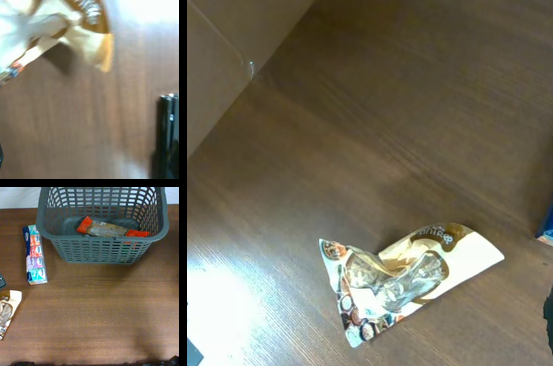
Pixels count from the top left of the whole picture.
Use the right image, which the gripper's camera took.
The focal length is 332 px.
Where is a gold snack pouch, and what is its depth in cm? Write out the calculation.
Position in the image: (405, 276)
Edges: (334, 294), (495, 247)
Span in the image = √((495 − 334)² + (294 − 247)²) = 168 px
Real span ≈ 20.0 cm
Distance from the camera = focal length × real span ÷ span in the image = 332 × 20.0 ÷ 168 = 39.5 cm
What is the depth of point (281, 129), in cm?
54.1
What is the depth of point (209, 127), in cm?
56.9
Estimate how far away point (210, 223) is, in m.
0.521
